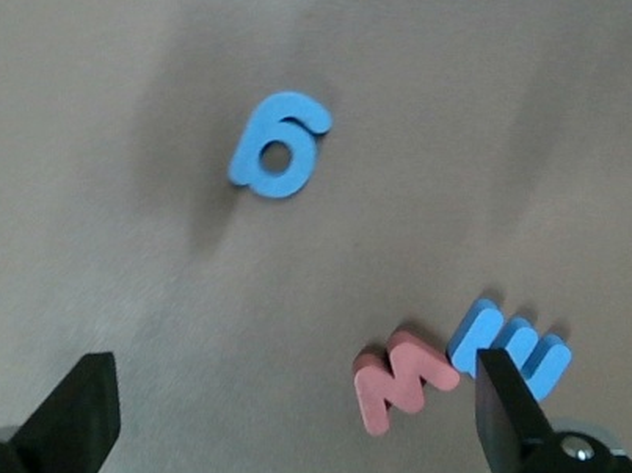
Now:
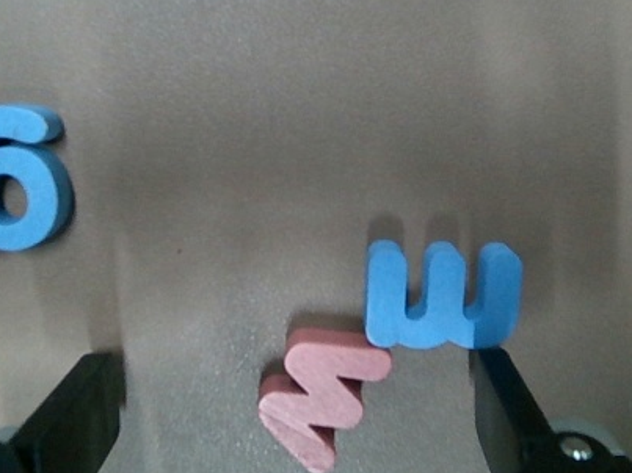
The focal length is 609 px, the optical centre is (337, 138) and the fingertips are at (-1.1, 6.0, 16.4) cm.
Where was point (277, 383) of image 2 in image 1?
[375, 361]
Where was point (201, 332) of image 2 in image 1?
[342, 304]
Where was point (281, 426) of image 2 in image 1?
[365, 392]
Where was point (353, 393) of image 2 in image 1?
[422, 391]
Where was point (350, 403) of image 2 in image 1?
[418, 396]
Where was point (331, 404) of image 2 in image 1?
[405, 392]
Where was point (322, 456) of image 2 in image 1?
[380, 424]
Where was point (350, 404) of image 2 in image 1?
[417, 397]
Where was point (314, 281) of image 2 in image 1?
[430, 304]
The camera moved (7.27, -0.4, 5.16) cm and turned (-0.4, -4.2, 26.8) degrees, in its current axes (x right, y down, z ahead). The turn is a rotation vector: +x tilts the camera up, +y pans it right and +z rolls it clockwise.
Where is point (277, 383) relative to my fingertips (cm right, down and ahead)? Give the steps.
Match in image 1: (375, 361)
Lens distortion: small
Corrected for the turn = (375, 361) rotated by (0.4, 4.2, -26.8) degrees = (515, 307)
Shift in x = 515 − 277 = 238 px
Pixels from centre = 515 − 337 = 178 px
Depth = (focal length × move right − pixels from centre × move ahead) ÷ shift = (609 × 7.27 − 178 × 5.16) ÷ 238 = (4427.43 − 918.48) ÷ 238 = 3508.95 ÷ 238 = 14.7 cm
Right of the camera = (x − centre x) × depth ÷ focal length = (277 − 337) × 14.7 ÷ 609 = -1.4 cm
Down from the camera = (y − centre y) × depth ÷ focal length = (383 − 138) × 14.7 ÷ 609 = 5.9 cm
Offset = (right, down, depth) − fingertips = (-1.4, 5.9, 14.7) − (-1.1, 6.0, 16.4) = (-0.3, -0.1, -1.7) cm
Between the fingers? yes
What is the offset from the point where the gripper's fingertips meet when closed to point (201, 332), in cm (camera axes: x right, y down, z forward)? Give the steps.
Match in image 1: (342, 304)
Lens distortion: small
Corrected for the turn = (342, 304) rotated by (0.4, 4.2, -26.8) degrees = (459, 270)
Shift in x = 459 − 201 = 258 px
Pixels from centre = 459 − 337 = 122 px
Depth = (focal length × move right − pixels from centre × move ahead) ÷ shift = (609 × 7.27 − 122 × 5.16) ÷ 258 = (4427.43 − 629.52) ÷ 258 = 3797.91 ÷ 258 = 14.7 cm
Right of the camera = (x − centre x) × depth ÷ focal length = (201 − 337) × 14.7 ÷ 609 = -3.3 cm
Down from the camera = (y − centre y) × depth ÷ focal length = (332 − 138) × 14.7 ÷ 609 = 4.7 cm
Offset = (right, down, depth) − fingertips = (-3.3, 4.7, 14.7) − (-1.1, 6.0, 16.4) = (-2.2, -1.3, -1.7) cm
Between the fingers? maybe
